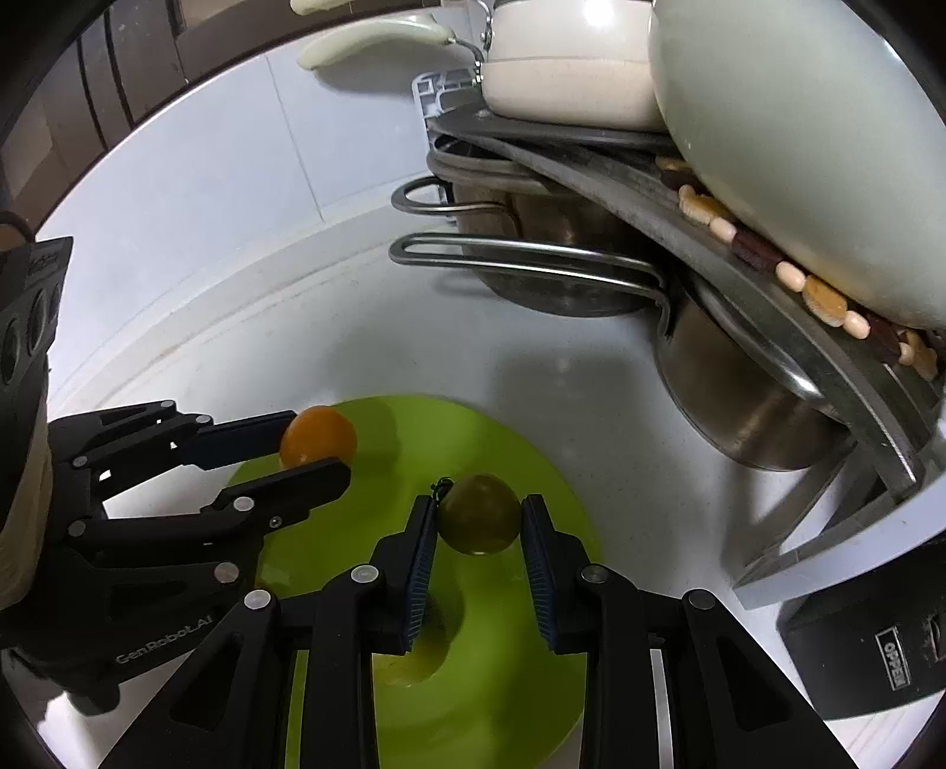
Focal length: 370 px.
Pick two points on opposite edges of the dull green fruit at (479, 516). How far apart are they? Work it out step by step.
Actual size ~ 2.7 cm
Opposite edges: (479, 474), (479, 555)
Size in pixels = 555 - 474 = 81 px
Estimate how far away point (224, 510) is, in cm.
8.8
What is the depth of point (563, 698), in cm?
10.7
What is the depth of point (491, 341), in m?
0.247
